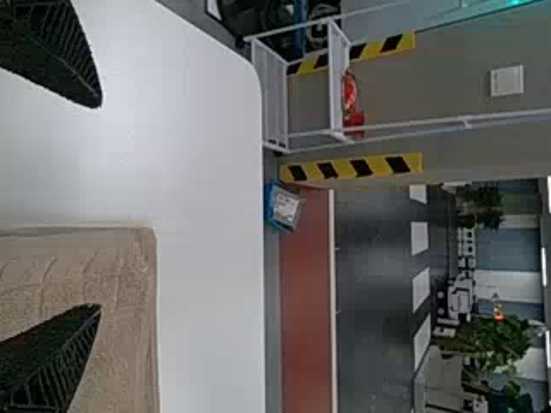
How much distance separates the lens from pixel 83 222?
279mm

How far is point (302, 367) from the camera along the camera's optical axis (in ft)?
8.358

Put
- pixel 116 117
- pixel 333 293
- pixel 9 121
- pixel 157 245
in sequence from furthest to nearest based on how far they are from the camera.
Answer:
pixel 333 293 > pixel 157 245 > pixel 116 117 > pixel 9 121

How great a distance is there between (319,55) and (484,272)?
1240.1cm

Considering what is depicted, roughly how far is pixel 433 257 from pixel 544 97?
7190 millimetres

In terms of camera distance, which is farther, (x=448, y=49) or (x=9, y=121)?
(x=448, y=49)

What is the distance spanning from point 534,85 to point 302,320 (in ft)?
6.035

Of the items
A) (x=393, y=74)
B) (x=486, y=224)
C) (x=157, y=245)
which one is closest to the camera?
(x=157, y=245)

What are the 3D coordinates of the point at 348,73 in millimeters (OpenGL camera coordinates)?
(351, 647, -1827)

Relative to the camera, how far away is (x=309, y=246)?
2.678m

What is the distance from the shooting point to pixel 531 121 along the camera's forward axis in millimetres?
1656

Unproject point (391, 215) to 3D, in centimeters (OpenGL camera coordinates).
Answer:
(151.3, -12.5, -499.9)

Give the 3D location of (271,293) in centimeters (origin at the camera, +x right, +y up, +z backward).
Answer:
(-3.0, -51.4, -220.9)

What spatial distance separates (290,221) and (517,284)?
40.895 ft

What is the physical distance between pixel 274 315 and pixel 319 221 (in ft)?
2.898

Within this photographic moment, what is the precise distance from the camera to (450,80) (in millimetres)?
1821

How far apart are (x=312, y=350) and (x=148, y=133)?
2631 millimetres

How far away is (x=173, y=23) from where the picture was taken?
36.7 cm

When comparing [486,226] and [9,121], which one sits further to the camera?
[486,226]

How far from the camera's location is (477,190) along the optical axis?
12.474 meters

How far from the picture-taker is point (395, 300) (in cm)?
499.2

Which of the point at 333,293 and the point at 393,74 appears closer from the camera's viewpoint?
the point at 393,74

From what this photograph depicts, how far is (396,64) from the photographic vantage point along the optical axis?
1.943 metres
